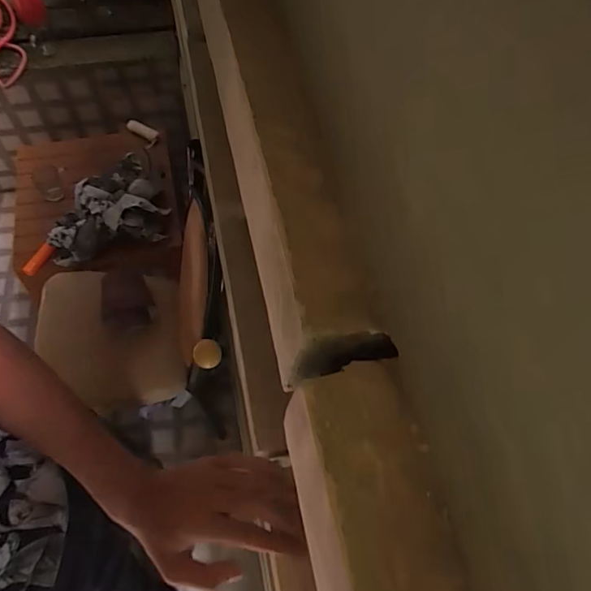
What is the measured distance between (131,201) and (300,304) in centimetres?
110.4

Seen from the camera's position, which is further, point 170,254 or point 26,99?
point 26,99

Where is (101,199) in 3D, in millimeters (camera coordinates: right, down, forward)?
(-502, -250, 1168)

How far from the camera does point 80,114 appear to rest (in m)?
1.530

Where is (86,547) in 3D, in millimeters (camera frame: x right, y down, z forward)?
(-228, 273, 505)

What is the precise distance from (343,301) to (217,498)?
0.921 ft

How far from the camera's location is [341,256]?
20.2 cm

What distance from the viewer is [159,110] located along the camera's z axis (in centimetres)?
166.5

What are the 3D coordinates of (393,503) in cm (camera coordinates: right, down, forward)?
(3.2, 6.9, 16.1)

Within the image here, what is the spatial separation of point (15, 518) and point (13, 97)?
1.428 metres

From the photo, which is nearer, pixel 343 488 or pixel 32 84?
pixel 343 488

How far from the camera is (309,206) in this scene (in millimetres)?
211

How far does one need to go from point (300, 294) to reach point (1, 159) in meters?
1.785

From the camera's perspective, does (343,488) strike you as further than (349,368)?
No

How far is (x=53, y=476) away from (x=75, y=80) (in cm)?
138.6

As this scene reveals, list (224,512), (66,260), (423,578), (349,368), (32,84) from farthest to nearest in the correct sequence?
1. (32,84)
2. (66,260)
3. (224,512)
4. (349,368)
5. (423,578)

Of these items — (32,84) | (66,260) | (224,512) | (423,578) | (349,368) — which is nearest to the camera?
(423,578)

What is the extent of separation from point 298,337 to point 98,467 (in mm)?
336

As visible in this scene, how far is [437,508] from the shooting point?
16.1cm

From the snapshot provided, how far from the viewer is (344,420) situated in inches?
6.74

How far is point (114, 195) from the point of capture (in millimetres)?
1199

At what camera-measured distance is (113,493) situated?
16.78 inches

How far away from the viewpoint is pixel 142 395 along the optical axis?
1.075m
